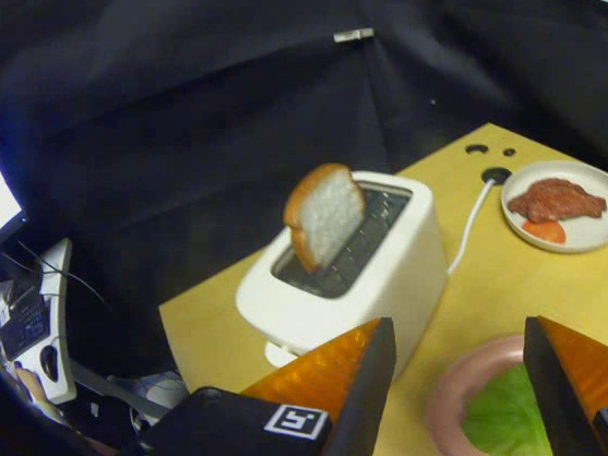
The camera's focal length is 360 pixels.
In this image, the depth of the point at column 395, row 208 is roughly 0.318 meters.
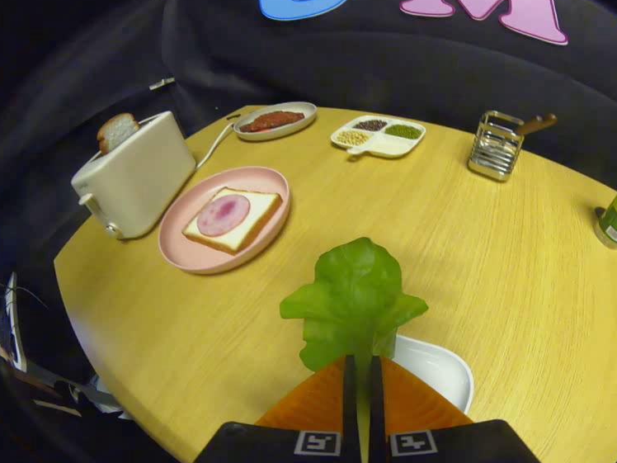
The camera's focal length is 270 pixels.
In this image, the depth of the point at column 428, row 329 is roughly 0.211 meters.
